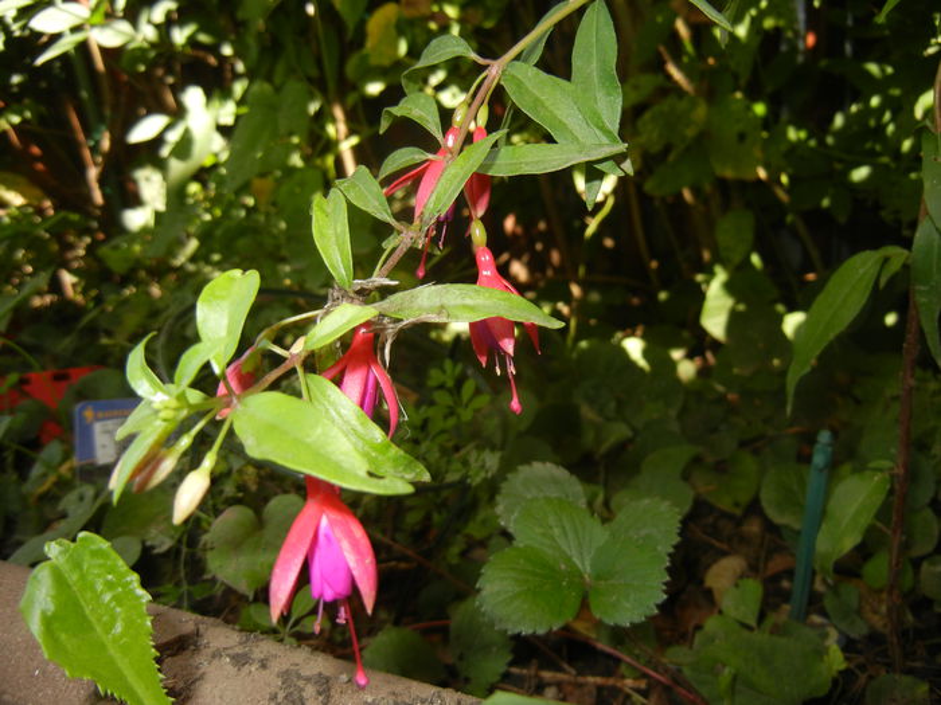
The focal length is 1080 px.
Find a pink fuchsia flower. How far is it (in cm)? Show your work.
Location: (325, 560)
Opposite edges: (309, 477), (360, 686)
Span in pixels = √((360 − 309)² + (686 − 477)²) = 215 px
Actual span ≈ 6.4 cm
Distance from the camera = focal length × actual span ÷ span in pixels = 1080 × 6.4 ÷ 215 = 32.1 cm
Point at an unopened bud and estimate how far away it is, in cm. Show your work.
Location: (192, 489)
Opposite edges: (174, 523), (213, 453)
Span in pixels = √((213 − 174)² + (523 − 453)²) = 80 px
Actual span ≈ 2.1 cm
Distance from the camera = focal length × actual span ÷ span in pixels = 1080 × 2.1 ÷ 80 = 28.4 cm
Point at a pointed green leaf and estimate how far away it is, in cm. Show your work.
Location: (316, 441)
Opposite edges: (235, 408), (410, 485)
Span in pixels = √((410 − 235)² + (485 − 408)²) = 191 px
Actual span ≈ 4.7 cm
Distance from the camera = focal length × actual span ÷ span in pixels = 1080 × 4.7 ÷ 191 = 26.6 cm
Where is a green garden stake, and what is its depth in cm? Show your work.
Location: (811, 524)
Opposite edges: (796, 619), (826, 431)
Span in pixels = √((826 − 796)² + (619 − 431)²) = 190 px
Actual span ≈ 10.4 cm
Distance from the camera = focal length × actual span ÷ span in pixels = 1080 × 10.4 ÷ 190 = 59.1 cm
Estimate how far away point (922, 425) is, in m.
0.732
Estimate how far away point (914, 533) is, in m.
0.645
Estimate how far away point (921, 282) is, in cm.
46.3
